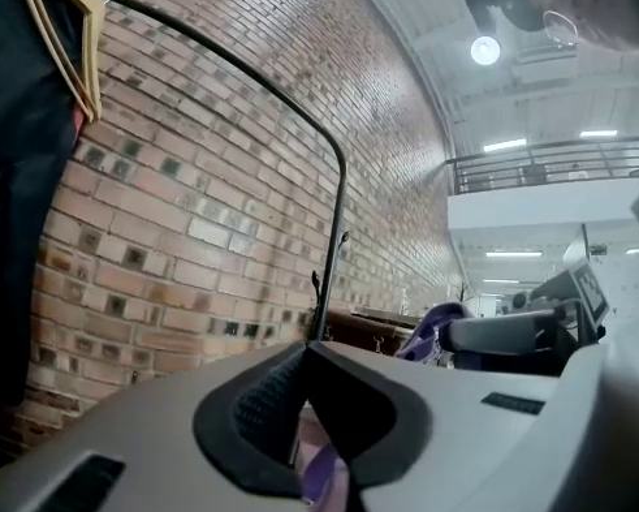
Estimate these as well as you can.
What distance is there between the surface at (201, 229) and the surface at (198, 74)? 499 millimetres
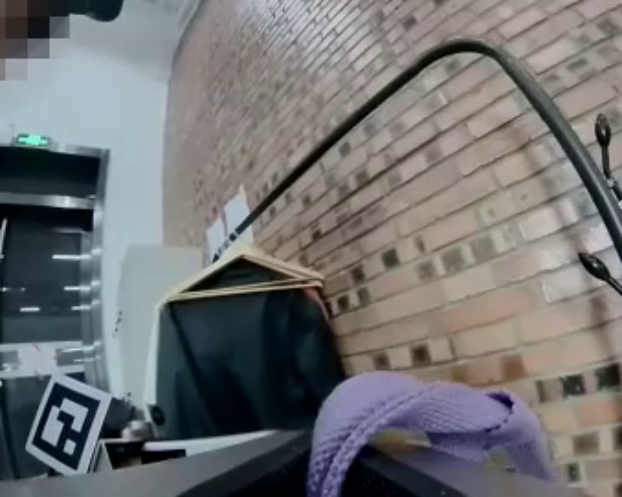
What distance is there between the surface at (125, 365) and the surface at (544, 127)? 1939 millimetres
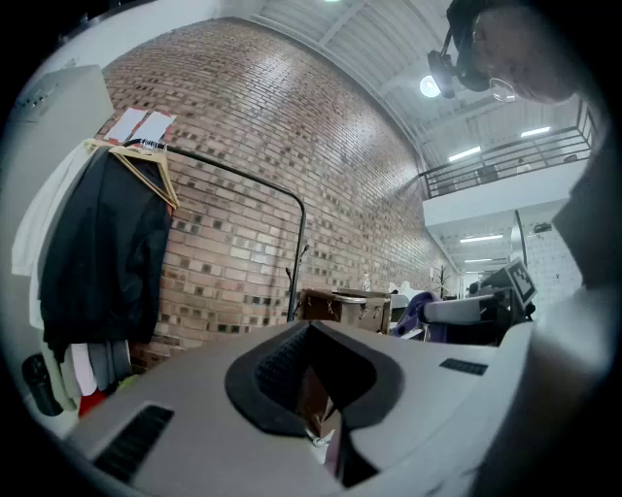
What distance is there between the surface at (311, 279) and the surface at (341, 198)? 786 millimetres
